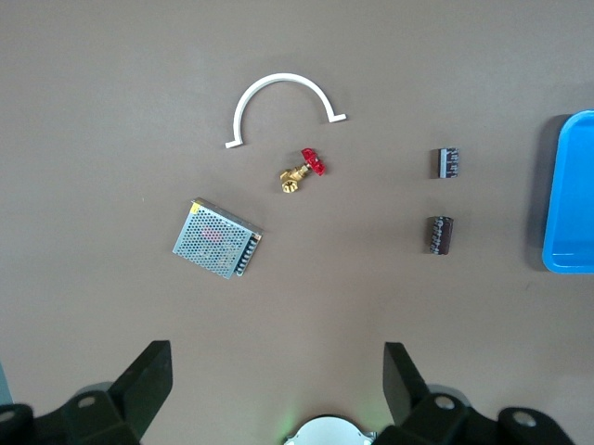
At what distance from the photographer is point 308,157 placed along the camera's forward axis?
56.8cm

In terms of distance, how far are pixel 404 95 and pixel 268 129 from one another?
0.226 metres

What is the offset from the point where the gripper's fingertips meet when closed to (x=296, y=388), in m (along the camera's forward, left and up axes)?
(0.554, -0.003, -0.263)

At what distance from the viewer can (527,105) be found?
571 mm

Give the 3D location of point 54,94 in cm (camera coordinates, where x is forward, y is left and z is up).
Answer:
(60.0, 41.3, 22.3)

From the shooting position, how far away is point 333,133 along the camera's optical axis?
1.952ft

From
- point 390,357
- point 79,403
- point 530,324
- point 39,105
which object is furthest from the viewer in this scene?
point 530,324

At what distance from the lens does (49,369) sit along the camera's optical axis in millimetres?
734

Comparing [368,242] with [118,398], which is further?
[368,242]

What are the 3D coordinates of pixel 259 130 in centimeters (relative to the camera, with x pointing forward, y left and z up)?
(59.9, 6.8, 16.0)

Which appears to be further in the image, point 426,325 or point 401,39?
point 426,325

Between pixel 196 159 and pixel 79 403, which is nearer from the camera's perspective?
pixel 79 403

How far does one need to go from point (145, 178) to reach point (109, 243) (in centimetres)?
14.4

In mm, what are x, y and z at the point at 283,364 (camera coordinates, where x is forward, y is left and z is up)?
(706, 32, -272)

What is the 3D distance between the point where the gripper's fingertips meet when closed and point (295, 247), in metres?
0.483

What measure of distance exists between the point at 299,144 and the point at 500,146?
1.089 ft

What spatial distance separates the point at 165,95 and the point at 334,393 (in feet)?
2.085

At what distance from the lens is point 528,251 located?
0.629 meters

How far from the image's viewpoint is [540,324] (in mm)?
661

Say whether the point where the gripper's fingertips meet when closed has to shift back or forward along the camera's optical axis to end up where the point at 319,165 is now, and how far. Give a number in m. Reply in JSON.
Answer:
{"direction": "forward", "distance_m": 0.404}

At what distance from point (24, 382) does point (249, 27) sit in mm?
828

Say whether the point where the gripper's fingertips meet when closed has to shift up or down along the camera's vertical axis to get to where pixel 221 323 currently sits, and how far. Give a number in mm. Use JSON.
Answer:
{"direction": "down", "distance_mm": 123}

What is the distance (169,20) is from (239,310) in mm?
507

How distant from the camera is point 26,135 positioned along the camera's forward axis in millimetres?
619

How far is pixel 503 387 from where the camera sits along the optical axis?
696 mm

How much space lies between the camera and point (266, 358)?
27.72 inches

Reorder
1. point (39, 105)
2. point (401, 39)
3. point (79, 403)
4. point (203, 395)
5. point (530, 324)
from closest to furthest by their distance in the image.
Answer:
point (79, 403)
point (401, 39)
point (39, 105)
point (530, 324)
point (203, 395)
